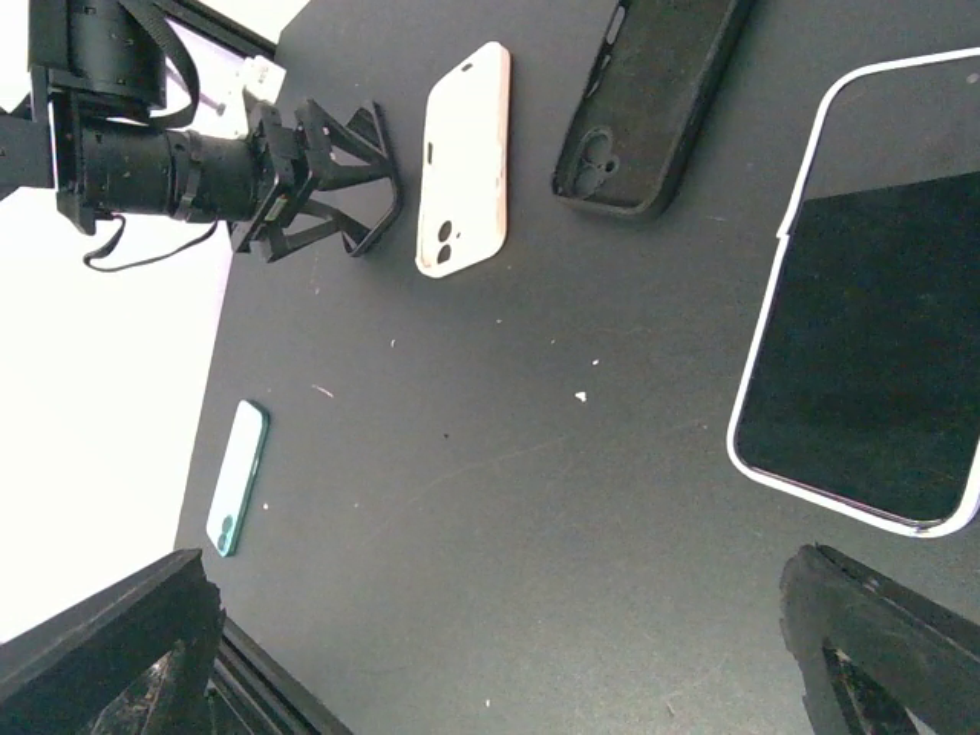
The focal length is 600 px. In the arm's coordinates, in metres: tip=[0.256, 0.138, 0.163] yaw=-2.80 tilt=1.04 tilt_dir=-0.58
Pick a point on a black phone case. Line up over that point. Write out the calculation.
Black phone case: pixel (665, 49)
Spot straight below the gripper: (837, 567)
Offset right in the picture ≈ -0.036 m
Offset up in the picture ≈ 0.239 m
Picture right, in the arm's axes = (cos(yaw), sin(yaw)) = (cos(-2.80), sin(-2.80)) = (-0.942, -0.335)
Picture up, in the arm's axes = (-sin(yaw), cos(yaw)) = (0.335, -0.942)
Move = offset right × picture right + offset up × picture up = -0.036 × (-0.942, -0.335) + 0.239 × (0.335, -0.942) = (0.114, -0.213) m
Target = tip + move = (0.256, 0.138) + (0.114, -0.213) = (0.370, -0.075) m
Length of the move = √(0.114² + (-0.213)²) = 0.242 m
Lined up to begin with (within 0.02 m)? 0.242 ≥ 0.02, so no
